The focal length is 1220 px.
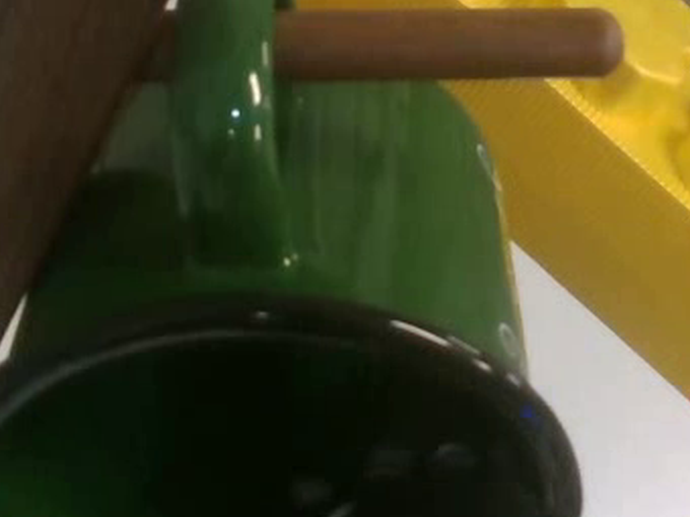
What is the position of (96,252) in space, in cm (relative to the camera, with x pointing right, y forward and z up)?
(-3.4, 17.3, 0.1)

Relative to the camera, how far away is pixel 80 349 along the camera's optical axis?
0.16m

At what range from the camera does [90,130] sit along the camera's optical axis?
6.35 inches

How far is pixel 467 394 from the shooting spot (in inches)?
6.53

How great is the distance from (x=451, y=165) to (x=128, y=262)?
2.10 inches

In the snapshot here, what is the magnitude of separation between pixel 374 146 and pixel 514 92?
0.65 meters

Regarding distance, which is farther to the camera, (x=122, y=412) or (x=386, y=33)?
(x=122, y=412)

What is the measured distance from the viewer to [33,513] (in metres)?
0.20

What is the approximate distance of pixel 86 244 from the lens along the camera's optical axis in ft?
0.57

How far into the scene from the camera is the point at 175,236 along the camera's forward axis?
165mm

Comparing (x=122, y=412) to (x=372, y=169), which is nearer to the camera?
(x=372, y=169)

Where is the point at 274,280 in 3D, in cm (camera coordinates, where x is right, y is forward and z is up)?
(-0.9, 15.8, -0.3)

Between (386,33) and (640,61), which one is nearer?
(386,33)

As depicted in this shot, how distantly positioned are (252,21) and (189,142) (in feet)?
0.06

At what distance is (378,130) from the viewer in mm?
183

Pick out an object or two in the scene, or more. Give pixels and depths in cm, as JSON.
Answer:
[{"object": "glossy green mug", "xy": [283, 376], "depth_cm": 20.3}]

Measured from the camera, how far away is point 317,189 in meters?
0.17

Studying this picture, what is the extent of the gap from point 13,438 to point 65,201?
0.137 ft
